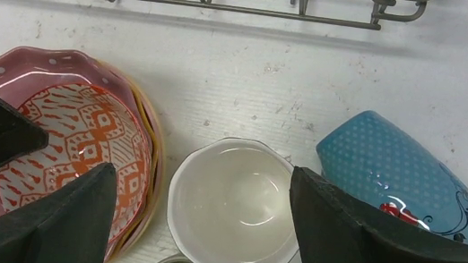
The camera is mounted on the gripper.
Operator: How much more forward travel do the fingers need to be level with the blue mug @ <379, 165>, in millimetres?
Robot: approx. 60 millimetres
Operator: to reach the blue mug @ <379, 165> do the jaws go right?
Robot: yes
